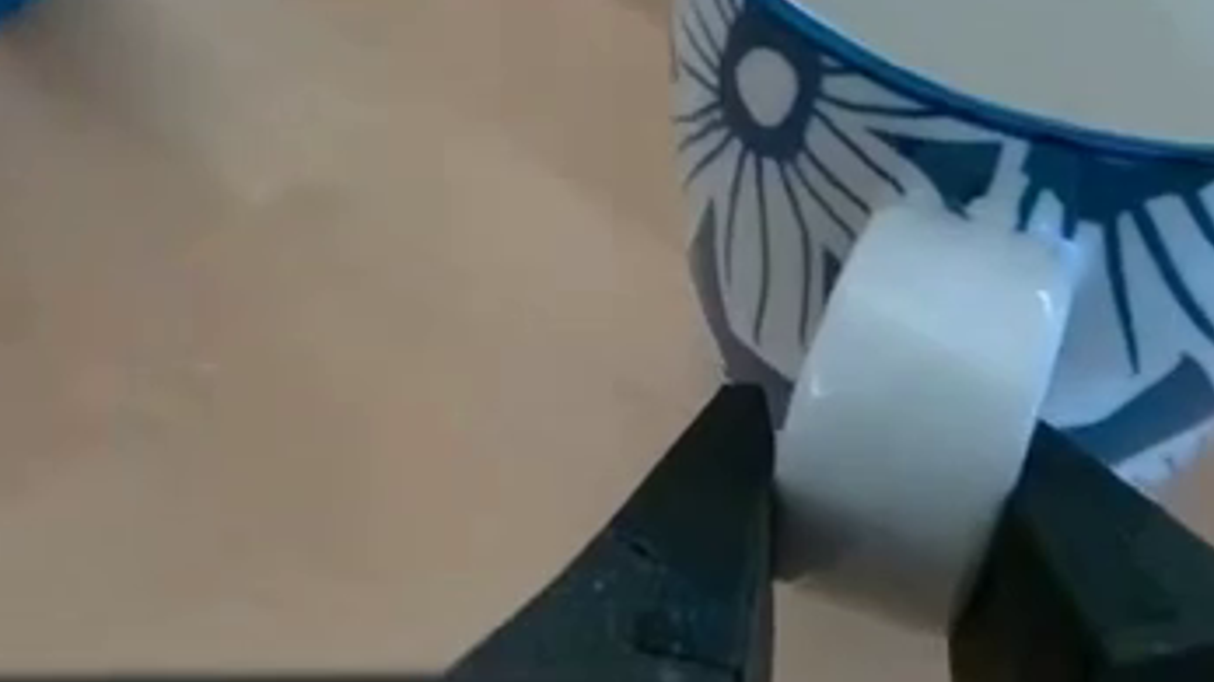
longest extent of the white handle at column 921, row 382: 3 centimetres
camera range to the white handle at column 921, row 382: 8 centimetres
